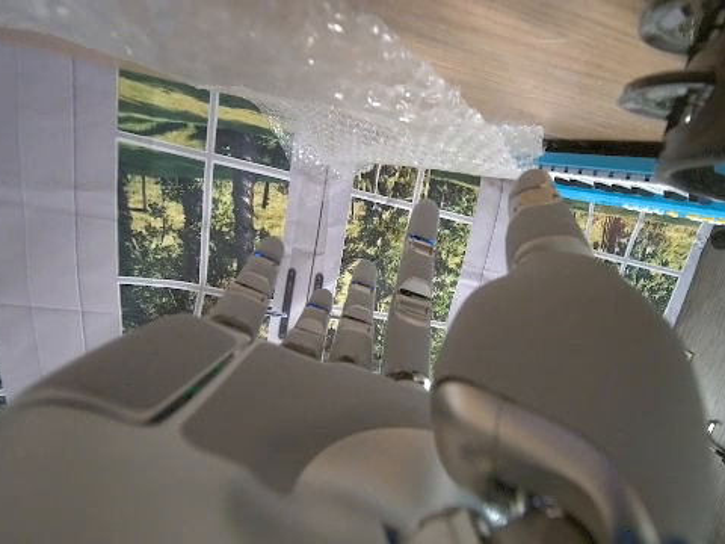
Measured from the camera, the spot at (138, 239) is 565 millimetres away.
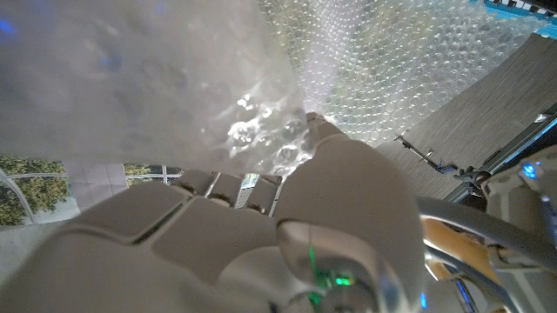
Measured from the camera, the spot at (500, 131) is 1353 millimetres away.
